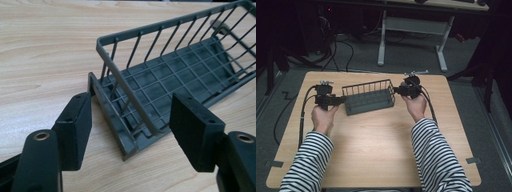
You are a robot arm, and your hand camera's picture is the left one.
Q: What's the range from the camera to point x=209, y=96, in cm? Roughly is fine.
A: About 26 cm.
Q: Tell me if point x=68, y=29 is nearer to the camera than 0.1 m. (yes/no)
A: No.
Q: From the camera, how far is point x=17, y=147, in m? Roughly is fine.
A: About 0.18 m.
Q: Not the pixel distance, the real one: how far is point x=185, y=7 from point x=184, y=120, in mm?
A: About 385 mm.
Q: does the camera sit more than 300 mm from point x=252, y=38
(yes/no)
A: Yes.
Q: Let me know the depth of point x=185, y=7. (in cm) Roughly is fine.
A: About 40 cm.
